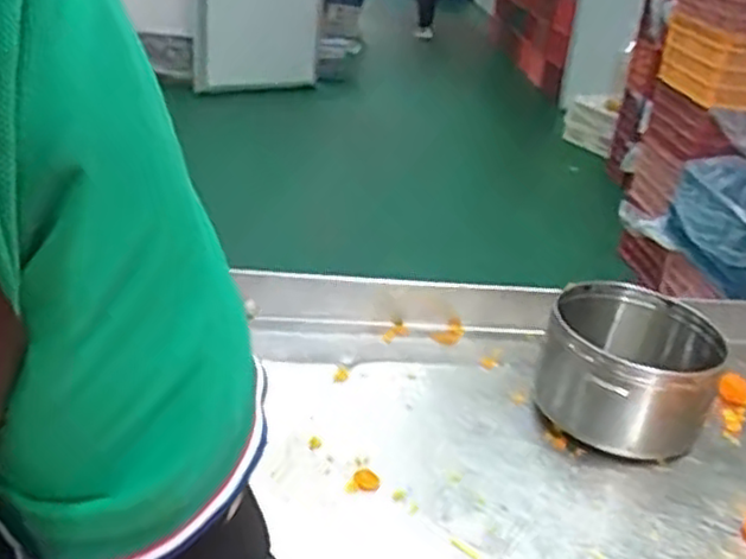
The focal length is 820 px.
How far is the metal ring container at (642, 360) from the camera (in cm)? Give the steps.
Edges: (542, 342), (714, 399)
Physical size ~ 16.3 cm
Size in the image = sqrt((714 - 542)**2 + (399 - 342)**2) = 181 px
Depth = focal length * physical size / size in the image = 820 * 16.3 / 181 = 73.8 cm
